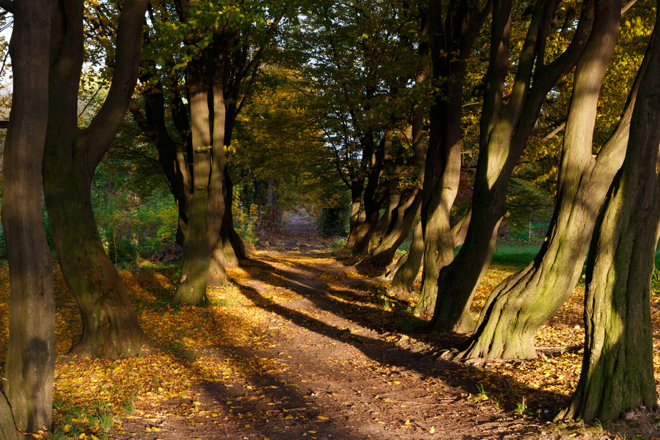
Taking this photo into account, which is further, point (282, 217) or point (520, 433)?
point (282, 217)

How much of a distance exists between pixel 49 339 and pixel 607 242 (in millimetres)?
5024

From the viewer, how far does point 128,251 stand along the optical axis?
20781 millimetres

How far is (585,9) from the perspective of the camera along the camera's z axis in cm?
667

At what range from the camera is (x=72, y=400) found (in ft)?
17.4

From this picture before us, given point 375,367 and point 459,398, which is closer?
point 459,398

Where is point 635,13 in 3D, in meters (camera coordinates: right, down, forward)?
(5.97, -4.03, 9.80)

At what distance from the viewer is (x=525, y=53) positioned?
740 cm

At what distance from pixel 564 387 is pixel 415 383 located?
168 cm

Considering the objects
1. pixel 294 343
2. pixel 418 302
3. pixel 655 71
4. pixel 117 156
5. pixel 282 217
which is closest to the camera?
pixel 655 71

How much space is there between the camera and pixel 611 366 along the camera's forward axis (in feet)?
14.3

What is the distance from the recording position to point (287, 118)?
20.0 meters

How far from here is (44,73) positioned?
4.39 meters

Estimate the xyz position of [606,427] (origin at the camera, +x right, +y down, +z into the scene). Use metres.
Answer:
(2.34, 1.75, 4.23)

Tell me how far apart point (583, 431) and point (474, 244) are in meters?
3.91

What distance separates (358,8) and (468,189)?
50.8 feet

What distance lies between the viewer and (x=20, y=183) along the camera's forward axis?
433cm

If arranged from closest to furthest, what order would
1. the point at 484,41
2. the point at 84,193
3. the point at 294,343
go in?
the point at 84,193 < the point at 294,343 < the point at 484,41

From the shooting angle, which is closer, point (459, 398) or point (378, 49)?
point (459, 398)

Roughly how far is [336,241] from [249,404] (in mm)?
29953

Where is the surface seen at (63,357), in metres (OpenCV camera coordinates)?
(-3.62, 1.86, 6.80)

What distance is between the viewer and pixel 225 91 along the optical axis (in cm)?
1580

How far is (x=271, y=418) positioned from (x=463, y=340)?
3.97 metres
